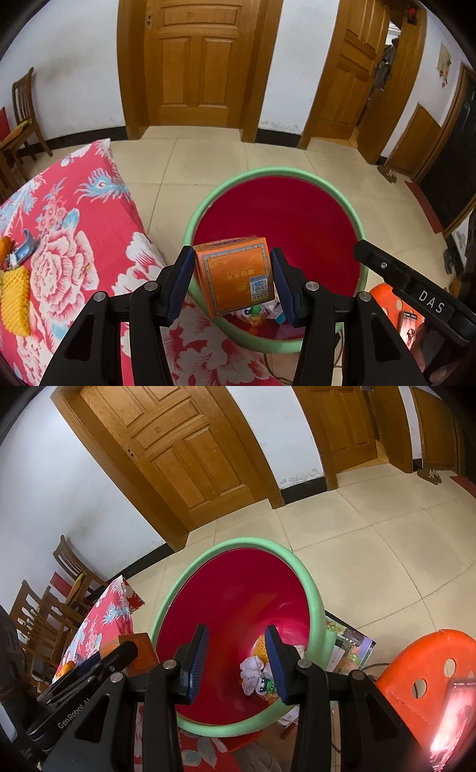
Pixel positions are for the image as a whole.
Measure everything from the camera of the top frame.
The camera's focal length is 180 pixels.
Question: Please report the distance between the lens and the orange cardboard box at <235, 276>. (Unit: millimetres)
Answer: 103 millimetres.

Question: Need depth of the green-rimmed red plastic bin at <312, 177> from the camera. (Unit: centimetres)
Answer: 26.0 centimetres.

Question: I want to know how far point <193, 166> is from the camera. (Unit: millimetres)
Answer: 1084 millimetres.

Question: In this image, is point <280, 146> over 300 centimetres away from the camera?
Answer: No.

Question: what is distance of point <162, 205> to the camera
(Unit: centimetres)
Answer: 87.4 centimetres.

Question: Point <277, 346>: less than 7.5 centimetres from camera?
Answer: No.

